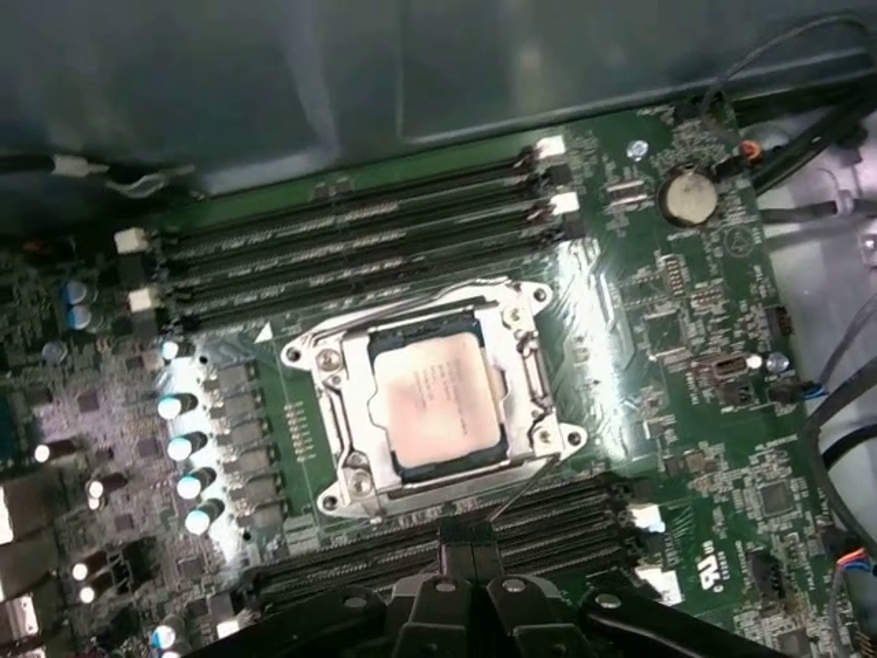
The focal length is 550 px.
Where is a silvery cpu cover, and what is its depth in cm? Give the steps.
Pixel: (359, 442)
Edges: (325, 425), (543, 368)
Apparent span = sqrt((543 - 325)^2 + (425 - 368)^2) = 225 px
Physical span: about 8.2 cm
Distance from the camera = focal length * physical span / apparent span = 550 * 8.2 / 225 = 20.0 cm
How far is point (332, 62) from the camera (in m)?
0.134
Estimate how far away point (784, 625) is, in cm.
21.3
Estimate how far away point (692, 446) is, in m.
0.211
